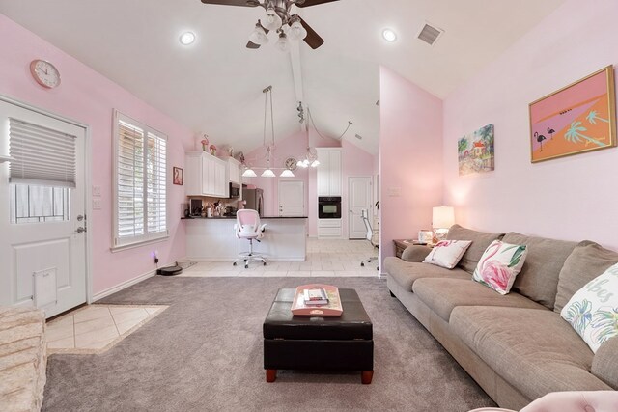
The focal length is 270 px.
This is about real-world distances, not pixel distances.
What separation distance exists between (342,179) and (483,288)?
650cm

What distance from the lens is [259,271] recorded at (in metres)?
4.37

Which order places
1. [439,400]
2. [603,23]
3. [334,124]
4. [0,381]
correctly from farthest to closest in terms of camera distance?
1. [334,124]
2. [603,23]
3. [439,400]
4. [0,381]

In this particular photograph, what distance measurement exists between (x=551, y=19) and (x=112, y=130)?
4.52m

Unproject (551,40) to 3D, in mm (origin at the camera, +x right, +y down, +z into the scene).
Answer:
(1937, -1325, 2150)

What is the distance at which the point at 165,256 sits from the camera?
4.48 meters

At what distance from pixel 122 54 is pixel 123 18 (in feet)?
1.52

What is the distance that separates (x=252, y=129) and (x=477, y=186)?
5.42 m

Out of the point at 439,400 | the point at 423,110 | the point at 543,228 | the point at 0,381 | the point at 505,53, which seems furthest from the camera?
the point at 423,110

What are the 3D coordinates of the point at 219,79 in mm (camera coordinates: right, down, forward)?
(-1409, -1996, 4254)

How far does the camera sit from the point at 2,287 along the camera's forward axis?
2.17m

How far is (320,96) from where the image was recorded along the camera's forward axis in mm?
5902

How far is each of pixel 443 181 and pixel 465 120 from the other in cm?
91

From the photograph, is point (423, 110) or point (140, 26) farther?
point (423, 110)

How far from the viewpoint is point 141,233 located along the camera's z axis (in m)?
3.82

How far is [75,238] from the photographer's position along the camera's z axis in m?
2.81

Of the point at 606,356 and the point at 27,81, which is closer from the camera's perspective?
the point at 606,356

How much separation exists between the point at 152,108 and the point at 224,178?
2591 mm

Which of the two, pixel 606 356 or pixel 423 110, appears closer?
pixel 606 356

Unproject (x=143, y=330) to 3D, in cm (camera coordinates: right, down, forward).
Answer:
(-143, 107, 232)

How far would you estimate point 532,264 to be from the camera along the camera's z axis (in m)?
1.95

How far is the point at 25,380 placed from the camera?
2.55 feet

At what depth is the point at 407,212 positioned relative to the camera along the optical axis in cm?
394
